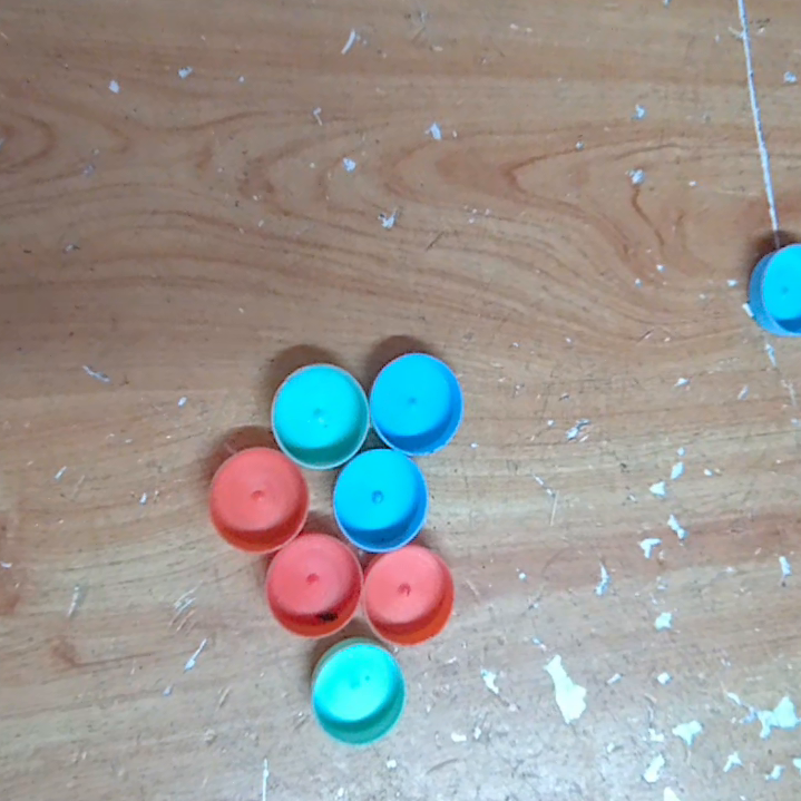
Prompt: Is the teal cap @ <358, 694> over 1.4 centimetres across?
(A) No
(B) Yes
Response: B

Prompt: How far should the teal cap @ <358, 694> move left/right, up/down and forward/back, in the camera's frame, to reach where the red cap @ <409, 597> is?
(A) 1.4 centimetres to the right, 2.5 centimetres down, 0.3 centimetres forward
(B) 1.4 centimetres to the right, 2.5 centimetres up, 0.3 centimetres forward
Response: B

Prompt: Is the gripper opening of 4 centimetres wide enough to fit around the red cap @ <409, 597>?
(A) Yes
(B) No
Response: A

